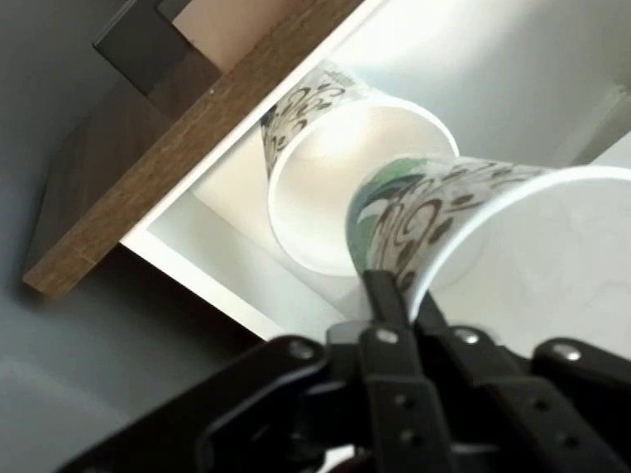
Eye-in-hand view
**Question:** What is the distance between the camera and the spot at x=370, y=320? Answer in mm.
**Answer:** roughly 143 mm

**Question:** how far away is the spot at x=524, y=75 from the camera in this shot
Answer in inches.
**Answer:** roughly 15.3 in

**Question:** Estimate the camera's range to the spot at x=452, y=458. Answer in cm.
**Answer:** roughly 8.5 cm

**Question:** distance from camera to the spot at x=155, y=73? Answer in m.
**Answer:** roughly 0.296 m

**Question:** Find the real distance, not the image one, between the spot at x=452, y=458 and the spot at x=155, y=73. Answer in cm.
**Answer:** roughly 25.8 cm

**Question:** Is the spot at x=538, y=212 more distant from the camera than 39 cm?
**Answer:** no

